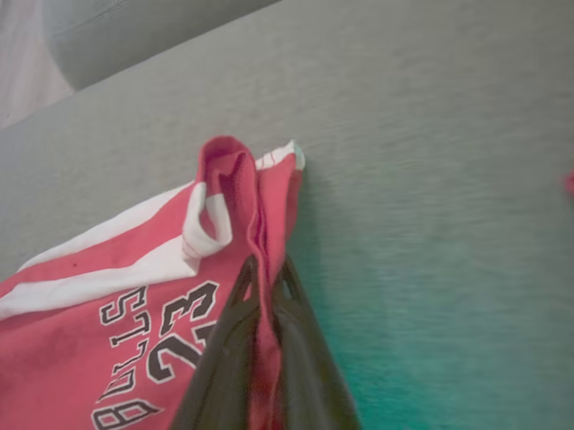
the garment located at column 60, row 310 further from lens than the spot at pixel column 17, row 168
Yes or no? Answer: No
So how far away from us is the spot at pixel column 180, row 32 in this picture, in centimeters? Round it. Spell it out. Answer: Thirty-seven centimetres
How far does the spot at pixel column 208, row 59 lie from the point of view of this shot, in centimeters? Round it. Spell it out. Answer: Nineteen centimetres
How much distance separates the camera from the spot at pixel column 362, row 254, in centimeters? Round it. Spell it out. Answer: Twelve centimetres
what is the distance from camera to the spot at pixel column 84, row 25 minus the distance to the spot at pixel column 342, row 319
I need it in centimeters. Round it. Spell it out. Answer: Twenty-five centimetres
